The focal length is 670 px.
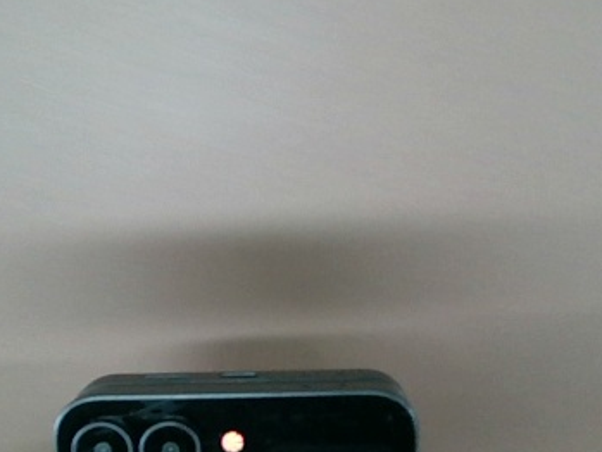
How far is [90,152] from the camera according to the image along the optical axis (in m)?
0.21

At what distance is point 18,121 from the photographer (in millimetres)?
210

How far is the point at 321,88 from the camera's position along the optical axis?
0.22 metres

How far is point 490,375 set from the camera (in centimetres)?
23.3

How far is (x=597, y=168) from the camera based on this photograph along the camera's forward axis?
0.23 m

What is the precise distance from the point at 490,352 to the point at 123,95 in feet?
0.49

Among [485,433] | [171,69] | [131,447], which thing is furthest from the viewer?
[485,433]

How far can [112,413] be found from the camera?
127mm

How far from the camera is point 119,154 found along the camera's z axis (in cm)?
21.4

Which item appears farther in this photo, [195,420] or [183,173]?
[183,173]

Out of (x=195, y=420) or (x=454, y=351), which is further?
(x=454, y=351)

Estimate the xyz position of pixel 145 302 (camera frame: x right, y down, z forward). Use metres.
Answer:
(-0.051, 0.026, 0.219)

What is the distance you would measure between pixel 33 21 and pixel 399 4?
0.373ft

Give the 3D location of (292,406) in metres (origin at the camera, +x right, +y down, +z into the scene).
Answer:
(-0.002, 0.035, 0.127)

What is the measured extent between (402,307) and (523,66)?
0.09 meters

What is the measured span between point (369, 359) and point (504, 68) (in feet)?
0.35

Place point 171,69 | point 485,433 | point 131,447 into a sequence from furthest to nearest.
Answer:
1. point 485,433
2. point 171,69
3. point 131,447

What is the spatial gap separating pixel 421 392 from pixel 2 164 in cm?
15.8

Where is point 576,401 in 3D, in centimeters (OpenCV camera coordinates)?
(9.9, 6.3, 23.7)

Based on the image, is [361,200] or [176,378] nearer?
[176,378]

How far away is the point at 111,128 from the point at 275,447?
0.13 meters

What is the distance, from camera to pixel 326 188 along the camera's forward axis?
0.727ft

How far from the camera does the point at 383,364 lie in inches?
9.02
